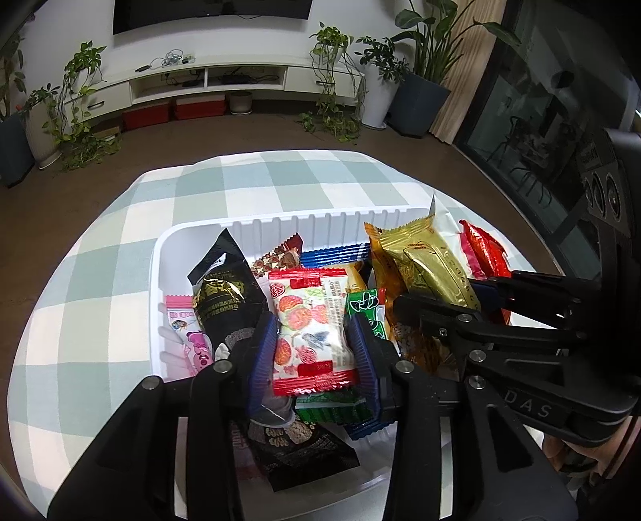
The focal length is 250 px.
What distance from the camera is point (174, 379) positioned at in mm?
103

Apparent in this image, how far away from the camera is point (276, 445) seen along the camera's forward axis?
0.083m

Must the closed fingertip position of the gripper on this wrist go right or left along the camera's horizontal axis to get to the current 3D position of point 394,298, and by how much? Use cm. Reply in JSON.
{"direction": "right", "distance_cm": 4.4}

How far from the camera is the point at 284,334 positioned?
109mm

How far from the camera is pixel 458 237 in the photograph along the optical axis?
6.52 inches

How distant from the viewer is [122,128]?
1091mm

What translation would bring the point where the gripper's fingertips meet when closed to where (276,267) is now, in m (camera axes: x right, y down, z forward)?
(-0.026, -0.027, 0.039)

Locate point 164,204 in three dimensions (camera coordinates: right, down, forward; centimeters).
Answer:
(-14.3, -5.0, 20.5)

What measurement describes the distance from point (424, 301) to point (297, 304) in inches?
2.52

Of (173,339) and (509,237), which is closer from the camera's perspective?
(173,339)

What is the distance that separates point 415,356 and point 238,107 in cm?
170.6

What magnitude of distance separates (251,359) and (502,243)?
0.371 meters

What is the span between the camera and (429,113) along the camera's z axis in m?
1.580

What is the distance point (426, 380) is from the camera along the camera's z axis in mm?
66

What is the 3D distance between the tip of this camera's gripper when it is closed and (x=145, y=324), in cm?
11.4

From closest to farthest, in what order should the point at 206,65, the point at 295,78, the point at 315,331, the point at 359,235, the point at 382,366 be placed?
the point at 382,366, the point at 315,331, the point at 359,235, the point at 206,65, the point at 295,78

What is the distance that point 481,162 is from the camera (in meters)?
1.865

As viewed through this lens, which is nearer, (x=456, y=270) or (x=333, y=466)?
(x=333, y=466)

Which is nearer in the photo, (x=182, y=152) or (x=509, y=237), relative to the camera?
(x=182, y=152)

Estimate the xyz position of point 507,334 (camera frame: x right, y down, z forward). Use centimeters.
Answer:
(7.7, 3.1, 7.3)

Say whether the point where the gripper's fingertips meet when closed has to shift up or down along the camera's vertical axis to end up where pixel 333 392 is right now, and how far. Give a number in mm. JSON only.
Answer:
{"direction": "down", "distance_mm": 29}

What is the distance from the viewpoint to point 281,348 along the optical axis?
0.106m

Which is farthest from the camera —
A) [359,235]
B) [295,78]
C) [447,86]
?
[447,86]

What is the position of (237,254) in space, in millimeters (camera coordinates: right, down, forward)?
(-41, -1, 130)

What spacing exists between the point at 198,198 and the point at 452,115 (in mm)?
2354

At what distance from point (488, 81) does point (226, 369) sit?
2666 millimetres

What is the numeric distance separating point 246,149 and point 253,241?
113.1cm
